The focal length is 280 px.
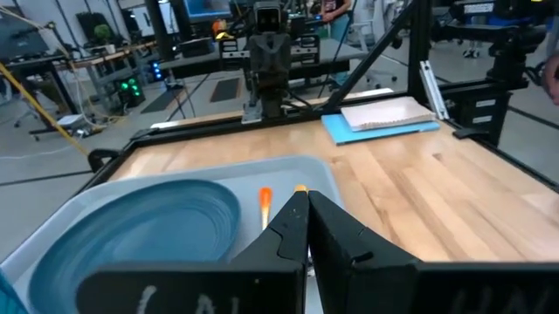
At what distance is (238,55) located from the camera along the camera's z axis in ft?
1.685

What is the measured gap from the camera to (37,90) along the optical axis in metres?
3.816

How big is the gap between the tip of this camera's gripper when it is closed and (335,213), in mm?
26

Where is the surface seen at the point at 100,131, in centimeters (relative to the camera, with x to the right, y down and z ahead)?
(-236.5, -37.5, 366.5)

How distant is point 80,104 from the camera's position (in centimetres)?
403.7

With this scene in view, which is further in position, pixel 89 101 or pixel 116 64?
pixel 116 64

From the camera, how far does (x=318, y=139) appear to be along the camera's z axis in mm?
612

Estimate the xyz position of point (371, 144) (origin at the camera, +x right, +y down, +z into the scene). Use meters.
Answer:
(0.177, -0.031, 0.559)

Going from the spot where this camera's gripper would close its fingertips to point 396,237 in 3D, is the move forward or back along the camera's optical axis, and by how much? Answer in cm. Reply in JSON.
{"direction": "forward", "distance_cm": 23.0}

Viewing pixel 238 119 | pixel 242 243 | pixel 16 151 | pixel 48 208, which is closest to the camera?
pixel 242 243

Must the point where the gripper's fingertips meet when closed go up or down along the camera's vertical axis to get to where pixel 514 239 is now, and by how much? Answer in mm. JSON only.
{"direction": "down", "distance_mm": 70}

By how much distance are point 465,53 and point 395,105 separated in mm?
4763

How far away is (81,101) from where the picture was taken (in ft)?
13.433

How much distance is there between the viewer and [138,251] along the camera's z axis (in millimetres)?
379

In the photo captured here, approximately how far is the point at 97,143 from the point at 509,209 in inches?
149.74

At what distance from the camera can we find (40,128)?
13.226ft

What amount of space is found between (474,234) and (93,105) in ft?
16.755

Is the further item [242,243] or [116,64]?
[116,64]

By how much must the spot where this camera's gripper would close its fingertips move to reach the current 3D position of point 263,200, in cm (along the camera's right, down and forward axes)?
(-3.9, 4.3, 32.8)

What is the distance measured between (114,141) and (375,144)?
340.2 cm

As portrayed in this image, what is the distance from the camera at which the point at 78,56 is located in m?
4.200

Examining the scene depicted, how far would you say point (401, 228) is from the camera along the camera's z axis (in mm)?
351

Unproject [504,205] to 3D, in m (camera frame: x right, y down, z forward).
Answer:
(0.286, 0.059, 0.360)

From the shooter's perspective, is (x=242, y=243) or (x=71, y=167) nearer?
(x=242, y=243)

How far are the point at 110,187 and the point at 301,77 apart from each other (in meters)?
0.790

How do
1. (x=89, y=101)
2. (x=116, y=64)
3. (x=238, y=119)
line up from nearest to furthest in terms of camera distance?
(x=238, y=119) < (x=89, y=101) < (x=116, y=64)

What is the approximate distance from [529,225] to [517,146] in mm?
2199
